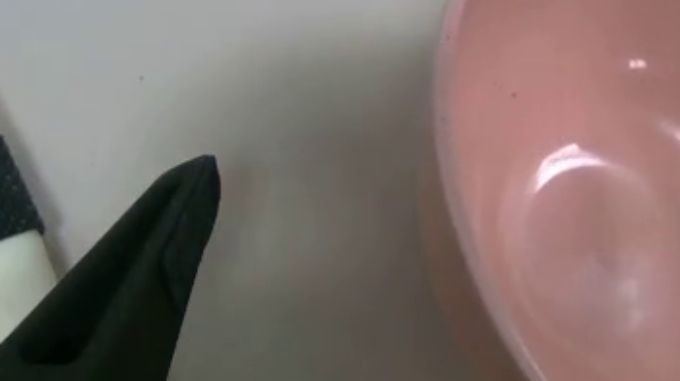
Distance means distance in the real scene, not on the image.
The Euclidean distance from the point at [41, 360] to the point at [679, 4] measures 16.4 centimeters.
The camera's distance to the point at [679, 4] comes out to 15.9 centimeters.
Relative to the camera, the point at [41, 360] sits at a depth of 8.5 centimeters.
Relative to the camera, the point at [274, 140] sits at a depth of 17.9 centimeters.
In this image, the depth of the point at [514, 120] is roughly 16.7 centimeters.
